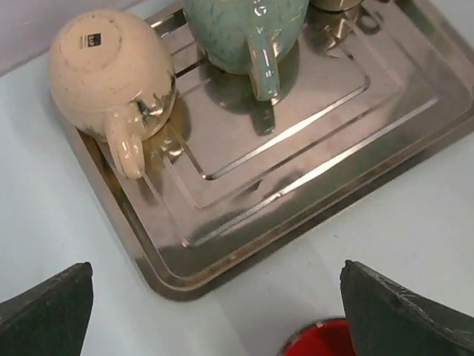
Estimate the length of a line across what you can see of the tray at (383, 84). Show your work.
Actual span ≈ 35.0 cm
Opposite edges: (101, 202), (429, 3)
Span in pixels = √((429 − 101)² + (202 − 3)²) = 384 px
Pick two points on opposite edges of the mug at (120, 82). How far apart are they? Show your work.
Actual span ≈ 9.4 cm
Opposite edges: (76, 127), (161, 42)
Span in pixels = √((161 − 76)² + (127 − 42)²) = 120 px
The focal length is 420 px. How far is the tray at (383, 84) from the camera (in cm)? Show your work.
Depth = focal length × actual span / span in pixels = 420 × 35.0 / 384 = 38.3 cm
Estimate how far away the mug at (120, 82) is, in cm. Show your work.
Depth = focal length × actual span / span in pixels = 420 × 9.4 / 120 = 32.9 cm
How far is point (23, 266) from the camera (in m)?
0.366
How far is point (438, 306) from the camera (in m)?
0.100
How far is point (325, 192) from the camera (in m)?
0.357
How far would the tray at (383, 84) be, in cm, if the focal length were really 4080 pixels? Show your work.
Depth = focal length × actual span / span in pixels = 4080 × 35.0 / 384 = 371.9 cm
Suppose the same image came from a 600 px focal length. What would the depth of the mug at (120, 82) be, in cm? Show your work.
Depth = focal length × actual span / span in pixels = 600 × 9.4 / 120 = 47.0 cm
